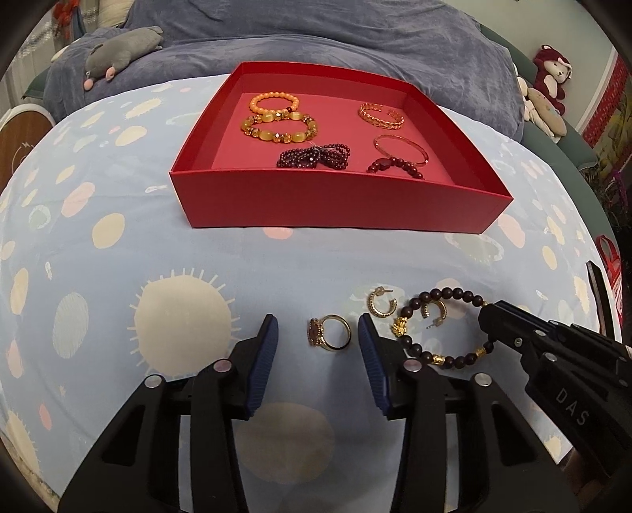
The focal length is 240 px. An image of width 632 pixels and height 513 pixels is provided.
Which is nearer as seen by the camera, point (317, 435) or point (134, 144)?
point (317, 435)

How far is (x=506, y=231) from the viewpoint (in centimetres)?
19.7

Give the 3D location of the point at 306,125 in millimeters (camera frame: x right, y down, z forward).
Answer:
(-11, -138, 231)

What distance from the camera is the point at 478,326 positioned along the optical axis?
0.454 ft

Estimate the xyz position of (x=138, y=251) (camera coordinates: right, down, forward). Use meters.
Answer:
(-0.120, -0.003, 0.132)

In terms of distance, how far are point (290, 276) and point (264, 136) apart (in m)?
0.141

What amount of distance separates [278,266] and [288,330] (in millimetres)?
38

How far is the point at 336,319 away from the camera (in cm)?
13.1

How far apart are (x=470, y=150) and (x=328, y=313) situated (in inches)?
7.93

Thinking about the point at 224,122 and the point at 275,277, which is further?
the point at 224,122

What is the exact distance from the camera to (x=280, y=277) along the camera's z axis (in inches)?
5.47

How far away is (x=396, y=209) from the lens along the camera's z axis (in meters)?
0.149

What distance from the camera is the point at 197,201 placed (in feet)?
0.414

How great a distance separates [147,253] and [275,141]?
0.483 ft

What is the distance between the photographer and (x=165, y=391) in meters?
0.061

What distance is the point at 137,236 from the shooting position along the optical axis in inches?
5.41

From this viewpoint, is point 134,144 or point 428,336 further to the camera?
point 134,144

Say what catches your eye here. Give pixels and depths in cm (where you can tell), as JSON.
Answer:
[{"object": "red tray", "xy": [336, 205], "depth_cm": 14.2}, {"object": "spotted sheet", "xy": [119, 276], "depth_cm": 12.0}, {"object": "gold ring", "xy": [330, 334]}]
